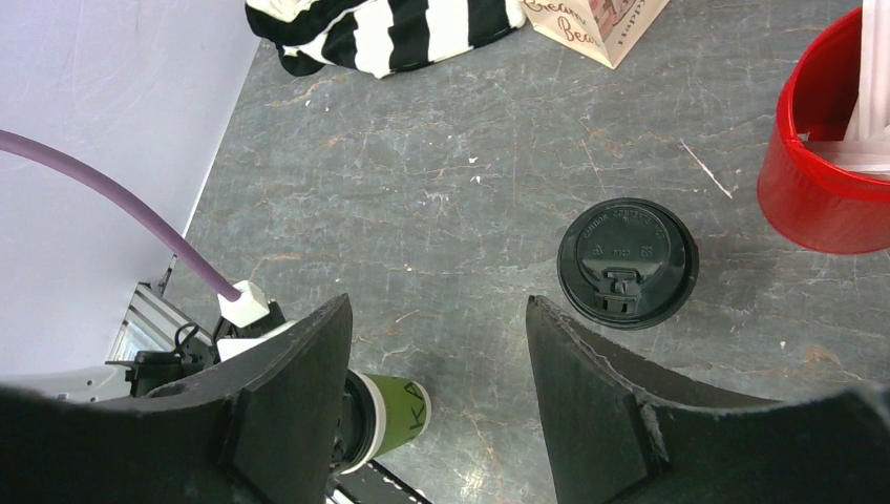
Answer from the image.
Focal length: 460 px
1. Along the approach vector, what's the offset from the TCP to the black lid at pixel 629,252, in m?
0.107
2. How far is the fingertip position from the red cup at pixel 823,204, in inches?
9.7
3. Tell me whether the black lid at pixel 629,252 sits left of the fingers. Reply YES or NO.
NO
